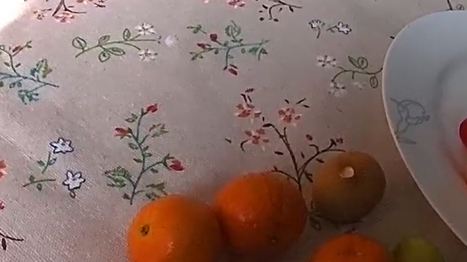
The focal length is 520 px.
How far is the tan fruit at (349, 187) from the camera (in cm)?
19.8
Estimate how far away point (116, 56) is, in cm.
24.7
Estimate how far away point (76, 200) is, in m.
0.19
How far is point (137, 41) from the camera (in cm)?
25.6
